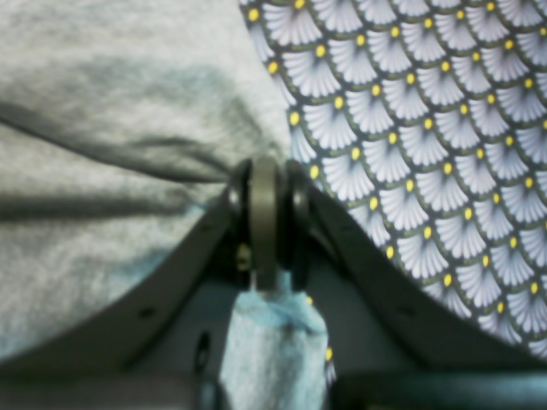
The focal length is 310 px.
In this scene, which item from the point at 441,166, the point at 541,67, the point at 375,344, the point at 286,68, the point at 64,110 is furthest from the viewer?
the point at 541,67

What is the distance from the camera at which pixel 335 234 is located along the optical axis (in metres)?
0.079

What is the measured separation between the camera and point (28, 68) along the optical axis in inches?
4.77

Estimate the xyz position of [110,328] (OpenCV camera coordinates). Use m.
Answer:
(-0.028, 0.021, 0.054)

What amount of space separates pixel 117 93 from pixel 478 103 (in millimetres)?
204

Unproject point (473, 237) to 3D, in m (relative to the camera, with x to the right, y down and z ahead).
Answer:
(0.117, 0.019, 0.179)

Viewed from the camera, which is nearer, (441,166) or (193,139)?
(193,139)

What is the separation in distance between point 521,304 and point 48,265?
0.798 ft

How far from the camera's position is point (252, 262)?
0.325 ft

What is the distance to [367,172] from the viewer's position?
0.166 meters

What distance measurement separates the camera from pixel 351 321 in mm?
70

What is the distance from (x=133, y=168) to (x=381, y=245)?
0.126 m

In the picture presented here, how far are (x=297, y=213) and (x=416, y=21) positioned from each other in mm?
166

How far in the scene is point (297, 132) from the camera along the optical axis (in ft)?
0.506

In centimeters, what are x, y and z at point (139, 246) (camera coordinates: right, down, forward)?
(-5.5, 1.7, 12.9)

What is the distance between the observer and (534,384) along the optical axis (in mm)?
39

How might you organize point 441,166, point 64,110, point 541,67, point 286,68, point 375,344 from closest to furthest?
point 375,344 → point 64,110 → point 286,68 → point 441,166 → point 541,67

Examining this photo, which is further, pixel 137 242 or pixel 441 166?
pixel 441 166

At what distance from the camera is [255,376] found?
13.8 cm

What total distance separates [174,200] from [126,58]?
0.061 meters

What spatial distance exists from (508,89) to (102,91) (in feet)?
0.778

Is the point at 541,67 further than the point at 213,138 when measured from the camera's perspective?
Yes

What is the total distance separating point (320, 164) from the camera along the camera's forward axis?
157 mm
